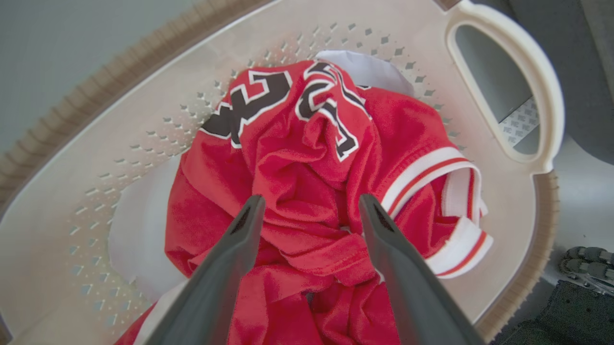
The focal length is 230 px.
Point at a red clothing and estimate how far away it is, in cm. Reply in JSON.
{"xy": [310, 140], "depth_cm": 13.4}
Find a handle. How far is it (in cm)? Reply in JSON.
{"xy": [478, 16], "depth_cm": 11.4}
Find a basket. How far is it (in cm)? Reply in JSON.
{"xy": [122, 125], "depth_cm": 13.4}
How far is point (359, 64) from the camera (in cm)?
18.9
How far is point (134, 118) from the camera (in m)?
0.137
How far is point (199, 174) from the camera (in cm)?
16.7
